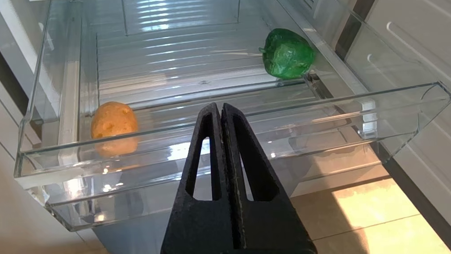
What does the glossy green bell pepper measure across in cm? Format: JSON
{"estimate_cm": 8.7}
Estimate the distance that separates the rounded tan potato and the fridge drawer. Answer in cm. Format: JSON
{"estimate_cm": 12.2}
